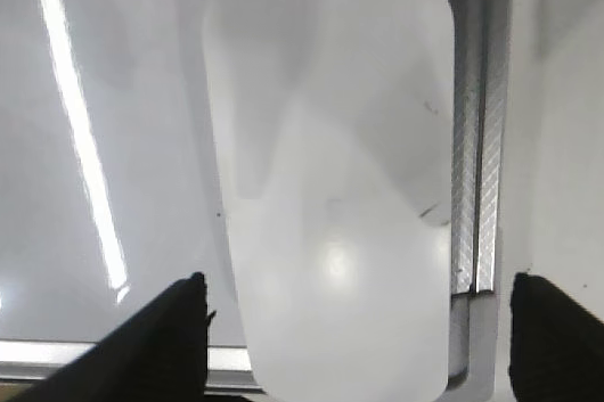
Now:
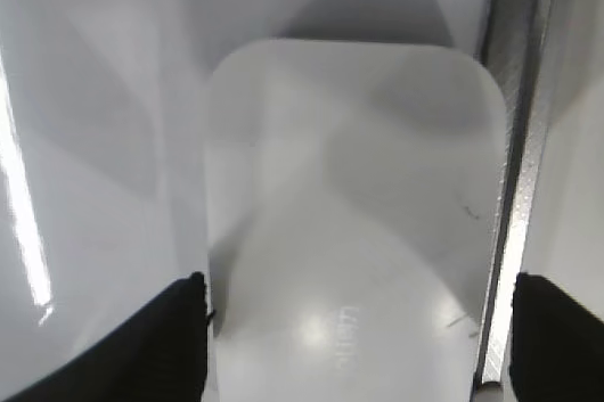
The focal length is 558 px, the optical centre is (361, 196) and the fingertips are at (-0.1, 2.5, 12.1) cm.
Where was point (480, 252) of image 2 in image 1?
[442, 143]
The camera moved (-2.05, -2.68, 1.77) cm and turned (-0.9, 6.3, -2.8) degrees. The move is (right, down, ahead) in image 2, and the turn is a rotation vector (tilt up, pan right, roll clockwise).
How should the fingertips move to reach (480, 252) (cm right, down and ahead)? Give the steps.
Same point in image 1: (442, 143)
Lens distortion: small
Corrected for the turn = (442, 143) rotated by (0.9, -6.3, 2.8) degrees = (383, 137)
Parallax in y = 137 − 252 = -115 px
Pixels from centre = 137 − 196 = -59 px
Depth = (focal length × move down − pixels from centre × move ahead) ÷ parallax = (558 × (-2.68) − (-59) × 1.77) ÷ (-115) = (-1495.44 − (-104.43)) ÷ (-115) = -1391.01 ÷ (-115) = 12.1 cm
Right of the camera = (x − centre x) × depth ÷ focal length = (480 − 361) × 12.1 ÷ 558 = 2.6 cm
Down from the camera = (y − centre y) × depth ÷ focal length = (252 − 196) × 12.1 ÷ 558 = 1.2 cm
From the fingertips = (right, down, depth) − fingertips = (2.6, 1.2, 12.1) − (-0.1, 2.5, 12.1) = (2.7, -1.3, 0.0) cm
Between the fingers? maybe
